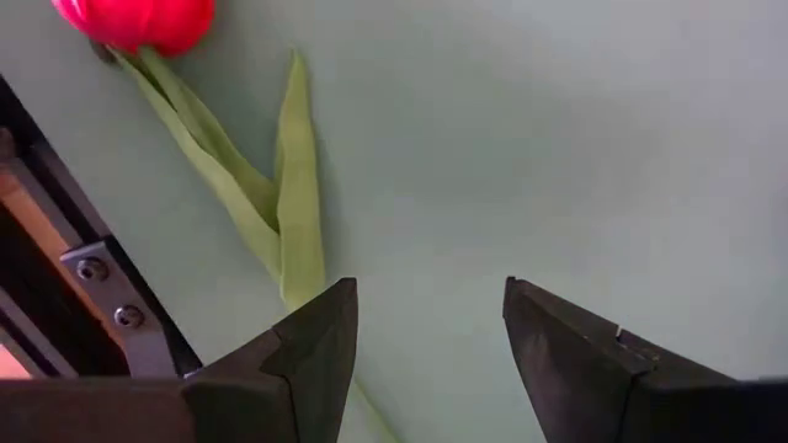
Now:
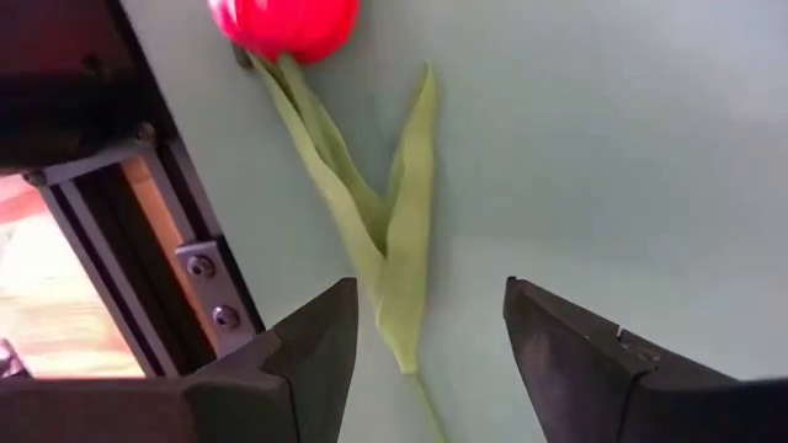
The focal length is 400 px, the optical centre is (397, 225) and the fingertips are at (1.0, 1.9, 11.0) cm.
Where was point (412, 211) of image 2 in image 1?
[299, 190]
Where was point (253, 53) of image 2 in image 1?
[113, 48]
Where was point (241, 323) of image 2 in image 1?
[147, 320]
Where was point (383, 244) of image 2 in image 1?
[275, 223]
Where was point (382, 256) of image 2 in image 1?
[276, 234]
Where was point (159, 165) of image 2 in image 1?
[27, 172]
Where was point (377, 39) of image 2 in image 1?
[240, 28]
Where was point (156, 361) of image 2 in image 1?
[51, 366]
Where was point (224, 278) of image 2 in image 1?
[120, 278]
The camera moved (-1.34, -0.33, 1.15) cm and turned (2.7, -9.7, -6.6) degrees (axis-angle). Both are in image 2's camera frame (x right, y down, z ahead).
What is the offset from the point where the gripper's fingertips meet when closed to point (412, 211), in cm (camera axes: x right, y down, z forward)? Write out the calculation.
Same point in image 1: (299, 190)
Lens distortion: small
With the camera's turn undone = (299, 190) rotated by (-2.7, 9.7, 6.6) degrees = (372, 203)
Shift in x = 372 − 412 = -40 px
Pixels from centre = 372 − 397 = -25 px
Depth = (focal length × move right − pixels from centre × move ahead) ÷ shift = (400 × (-1.34) − (-25) × 1.15) ÷ (-40) = (-536 − (-28.75)) ÷ (-40) = -507.25 ÷ (-40) = 12.7 cm
Right of the camera = (x − centre x) × depth ÷ focal length = (412 − 397) × 12.7 ÷ 400 = 0.5 cm
Down from the camera = (y − centre y) × depth ÷ focal length = (211 − 225) × 12.7 ÷ 400 = -0.4 cm
From the fingertips = (right, down, depth) − fingertips = (0.5, -0.4, 12.7) − (1.0, 1.9, 11.0) = (-0.5, -2.3, 1.7) cm
Would closing now pinch that exact spot? no
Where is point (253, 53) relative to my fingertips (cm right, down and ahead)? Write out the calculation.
Same point in image 1: (113, 48)
Lens distortion: small, but there's too little parallax to triangulate reliably
Depth ≈ 10.8 cm
Right of the camera = (x − centre x) × depth ÷ focal length = (253 − 397) × 10.8 ÷ 400 = -3.9 cm
Down from the camera = (y − centre y) × depth ÷ focal length = (53 − 225) × 10.8 ÷ 400 = -4.6 cm
From the fingertips = (right, down, depth) − fingertips = (-3.9, -4.6, 10.8) − (1.0, 1.9, 11.0) = (-4.9, -6.5, -0.2) cm
Would closing now pinch that exact spot? no
